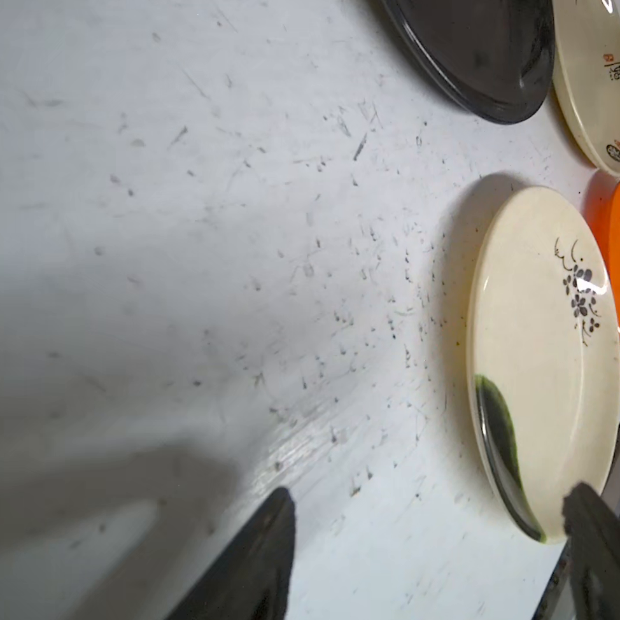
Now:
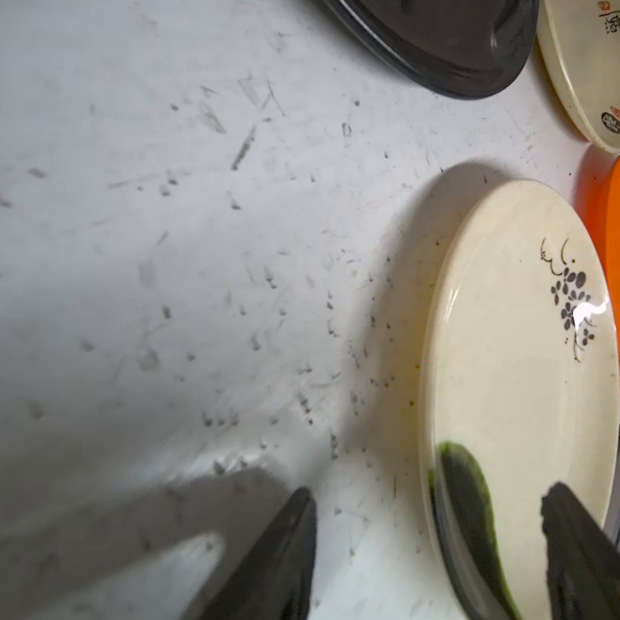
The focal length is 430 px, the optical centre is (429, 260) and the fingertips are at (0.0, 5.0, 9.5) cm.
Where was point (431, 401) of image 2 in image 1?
[472, 344]
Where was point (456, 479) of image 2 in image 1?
[490, 407]
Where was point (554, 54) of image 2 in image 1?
[566, 96]
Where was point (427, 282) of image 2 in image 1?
[470, 257]
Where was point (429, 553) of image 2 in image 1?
[471, 453]
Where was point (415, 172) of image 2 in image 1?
[462, 176]
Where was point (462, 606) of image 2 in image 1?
[501, 497]
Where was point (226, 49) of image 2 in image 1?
[352, 84]
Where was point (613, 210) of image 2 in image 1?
[616, 223]
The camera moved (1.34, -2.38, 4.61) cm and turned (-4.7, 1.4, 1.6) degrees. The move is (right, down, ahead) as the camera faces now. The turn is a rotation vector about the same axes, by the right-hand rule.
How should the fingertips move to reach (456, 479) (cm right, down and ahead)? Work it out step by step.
Match in image 1: (490, 407)
Lens distortion: small
Without the rotation = (490, 407) rotated by (4.7, -1.4, -1.6) degrees = (481, 367)
Shift in y = 367 - 479 = -112 px
Pixels from centre = 367 - 260 = 107 px
Depth = (focal length × move down - pixels from centre × move ahead) / shift = (430 × (-2.38) - 107 × 4.61) / (-112) = (-1023.4 - 493.27) / (-112) = -1516.67 / (-112) = 13.5 cm
Right of the camera ≈ 0.9 cm
Down from the camera ≈ 6.4 cm
Offset = (right, down, depth) - fingertips = (0.9, 6.4, 13.5) - (0.0, 5.0, 9.5) = (0.9, 1.4, 4.0) cm
Is that point where the fingertips would close? no
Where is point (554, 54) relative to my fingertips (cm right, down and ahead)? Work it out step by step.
Match in image 1: (566, 96)
Lens distortion: small
Without the rotation = (566, 96) rotated by (4.7, -1.4, -1.6) degrees = (554, 52)
Shift in y = 52 - 54 = -2 px, too small to triangulate
Estimated depth ≈ 19.9 cm
Right of the camera ≈ 5.8 cm
Down from the camera ≈ -8.9 cm
Offset = (right, down, depth) - fingertips = (5.8, -8.9, 19.9) - (0.0, 5.0, 9.5) = (5.8, -13.9, 10.4) cm
Is that point where the fingertips would close? no
